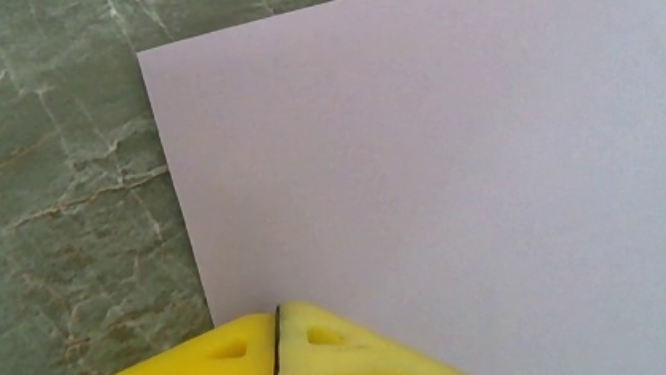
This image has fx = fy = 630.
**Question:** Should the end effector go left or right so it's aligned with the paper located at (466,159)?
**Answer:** Should be right.

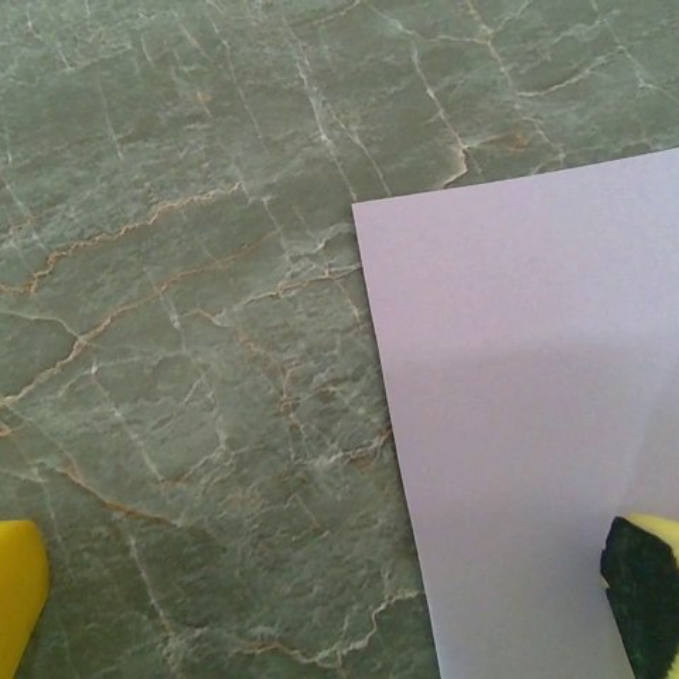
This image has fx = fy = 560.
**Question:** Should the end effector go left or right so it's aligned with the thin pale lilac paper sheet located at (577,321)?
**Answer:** Should be right.

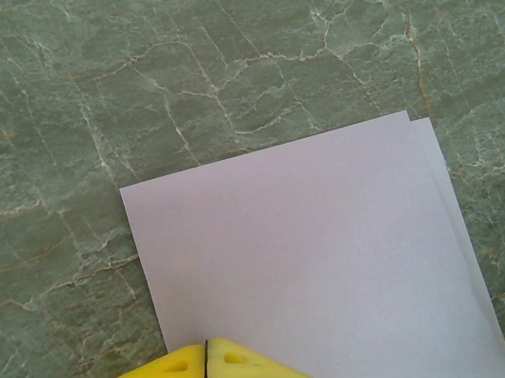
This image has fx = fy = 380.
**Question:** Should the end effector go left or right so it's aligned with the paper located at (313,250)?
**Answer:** Should be right.

